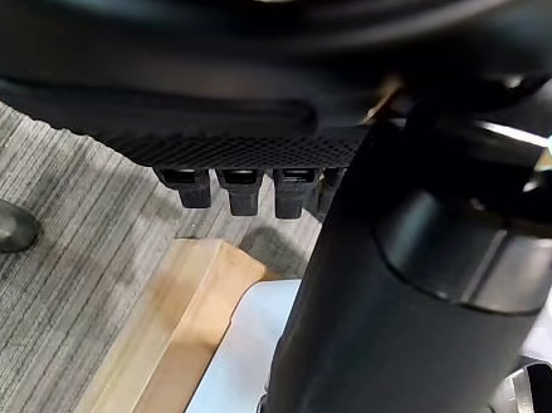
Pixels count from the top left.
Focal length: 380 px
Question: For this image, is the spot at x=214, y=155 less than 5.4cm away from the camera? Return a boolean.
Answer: False

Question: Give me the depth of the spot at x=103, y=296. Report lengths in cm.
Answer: 54.3cm.

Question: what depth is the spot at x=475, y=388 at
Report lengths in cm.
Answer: 6.9cm.

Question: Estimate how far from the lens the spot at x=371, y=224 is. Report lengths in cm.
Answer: 6.5cm.

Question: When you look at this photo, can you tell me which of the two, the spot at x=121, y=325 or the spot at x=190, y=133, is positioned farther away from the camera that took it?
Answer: The spot at x=121, y=325.

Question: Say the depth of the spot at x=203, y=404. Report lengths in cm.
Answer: 41.9cm.

